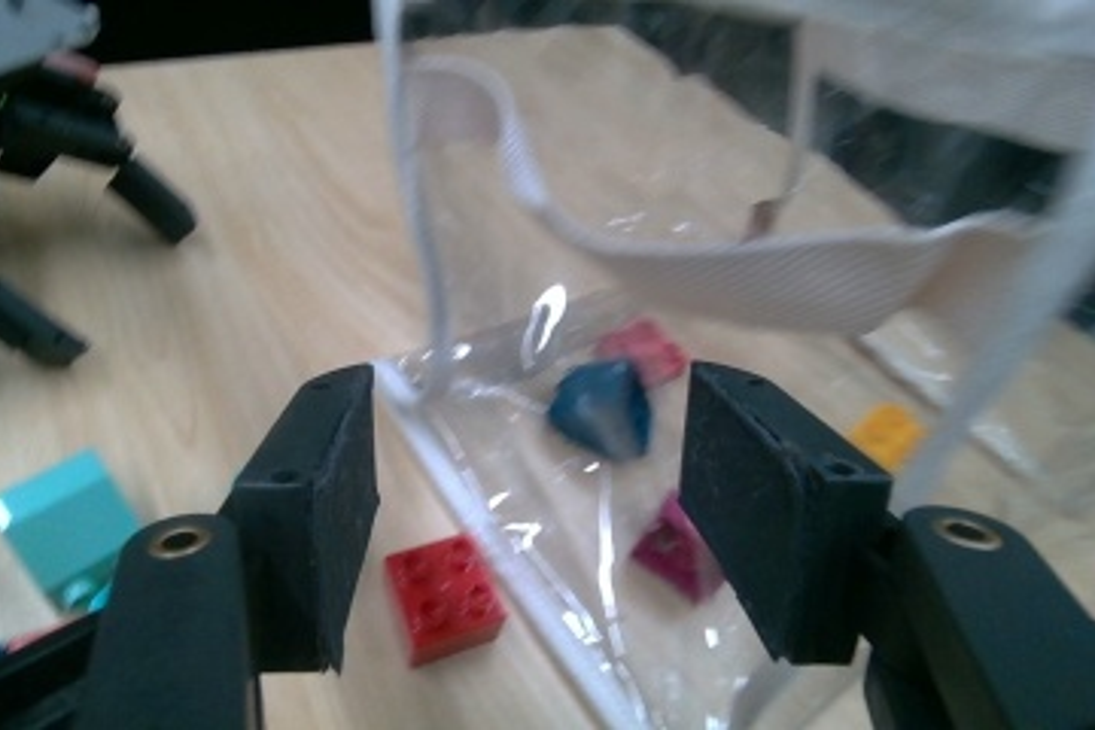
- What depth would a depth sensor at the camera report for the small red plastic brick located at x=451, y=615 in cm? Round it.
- Around 21 centimetres.
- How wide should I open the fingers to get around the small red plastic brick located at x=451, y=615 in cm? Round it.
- Maybe 3 centimetres.
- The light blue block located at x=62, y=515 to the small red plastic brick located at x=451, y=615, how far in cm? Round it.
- approx 12 centimetres
